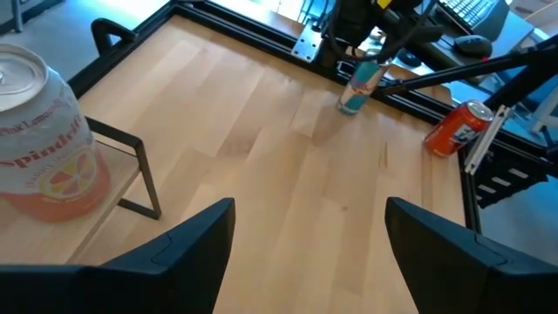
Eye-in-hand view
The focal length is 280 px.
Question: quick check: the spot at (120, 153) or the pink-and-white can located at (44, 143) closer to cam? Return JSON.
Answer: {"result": "pink-and-white can located at (44, 143)"}

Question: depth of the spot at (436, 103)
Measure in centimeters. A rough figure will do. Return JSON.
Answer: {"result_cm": 68}

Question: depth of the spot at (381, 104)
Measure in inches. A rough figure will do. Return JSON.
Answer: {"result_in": 26}

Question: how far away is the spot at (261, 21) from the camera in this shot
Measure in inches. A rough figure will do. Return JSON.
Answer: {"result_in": 27}

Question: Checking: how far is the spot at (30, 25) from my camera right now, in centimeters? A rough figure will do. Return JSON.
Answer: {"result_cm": 160}

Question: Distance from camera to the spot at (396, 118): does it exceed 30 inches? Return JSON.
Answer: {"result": false}

